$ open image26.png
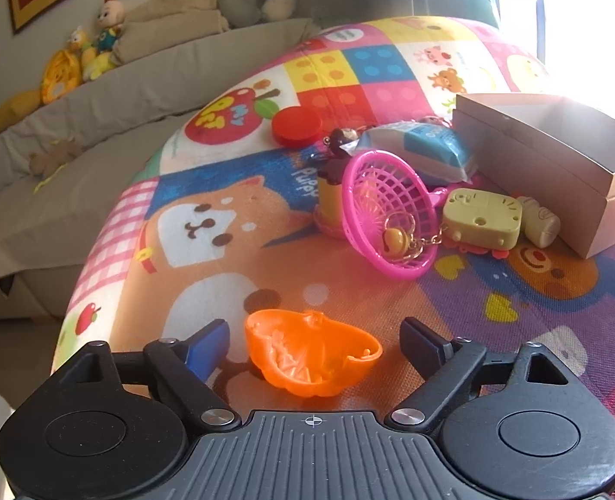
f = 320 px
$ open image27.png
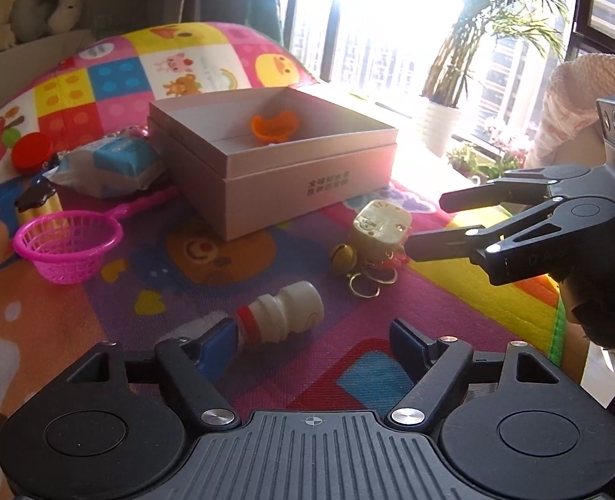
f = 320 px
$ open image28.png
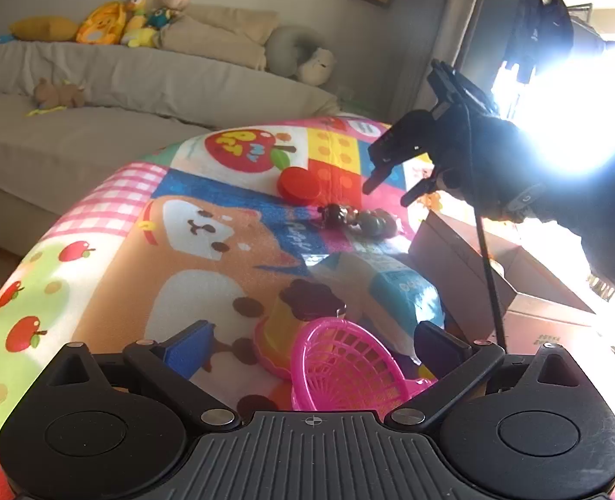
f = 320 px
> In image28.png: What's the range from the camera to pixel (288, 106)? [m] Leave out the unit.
1.167
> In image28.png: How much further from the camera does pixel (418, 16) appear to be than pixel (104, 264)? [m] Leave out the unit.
0.797
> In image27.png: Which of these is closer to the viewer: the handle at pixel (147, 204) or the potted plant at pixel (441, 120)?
handle
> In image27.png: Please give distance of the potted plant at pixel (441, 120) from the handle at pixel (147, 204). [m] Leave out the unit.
1.767
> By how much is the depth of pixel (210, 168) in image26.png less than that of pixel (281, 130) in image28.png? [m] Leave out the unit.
0.170
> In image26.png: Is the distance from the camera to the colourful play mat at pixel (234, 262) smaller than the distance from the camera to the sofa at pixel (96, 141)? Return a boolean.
True
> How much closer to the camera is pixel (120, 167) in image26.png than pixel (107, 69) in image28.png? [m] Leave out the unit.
0.272
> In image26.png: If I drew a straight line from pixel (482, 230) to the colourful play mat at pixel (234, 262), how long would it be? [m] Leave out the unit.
0.171
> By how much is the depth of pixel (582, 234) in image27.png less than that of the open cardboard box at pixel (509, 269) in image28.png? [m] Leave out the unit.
0.325
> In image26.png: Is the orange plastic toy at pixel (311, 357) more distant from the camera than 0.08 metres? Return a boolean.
True
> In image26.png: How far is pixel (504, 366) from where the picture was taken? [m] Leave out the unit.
0.082
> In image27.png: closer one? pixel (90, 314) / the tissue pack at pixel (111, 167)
pixel (90, 314)
